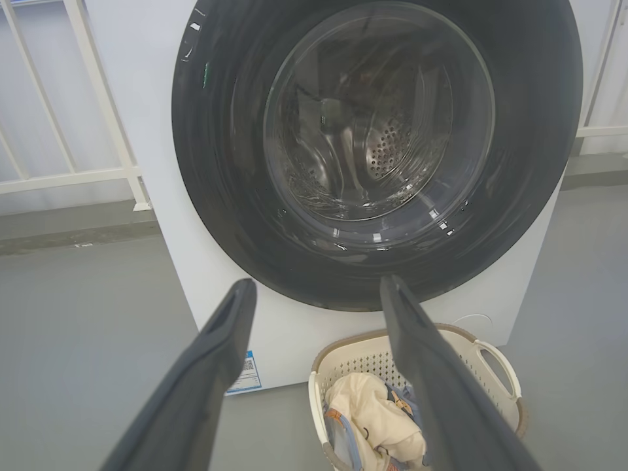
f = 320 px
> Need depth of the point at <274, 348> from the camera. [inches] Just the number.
21.6
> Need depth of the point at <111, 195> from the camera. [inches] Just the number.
49.2
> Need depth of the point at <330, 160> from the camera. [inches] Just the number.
18.0
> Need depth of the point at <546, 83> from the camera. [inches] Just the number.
13.8
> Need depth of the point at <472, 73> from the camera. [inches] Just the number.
14.6
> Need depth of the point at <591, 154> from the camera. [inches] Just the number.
57.2
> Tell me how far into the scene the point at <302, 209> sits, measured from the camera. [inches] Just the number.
17.9
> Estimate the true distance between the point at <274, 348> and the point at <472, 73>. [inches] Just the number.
19.3
